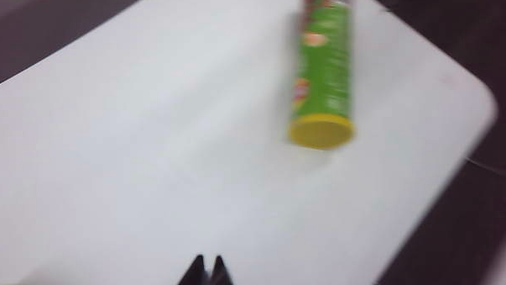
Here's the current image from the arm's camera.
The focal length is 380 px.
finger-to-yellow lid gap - 12.1 inches
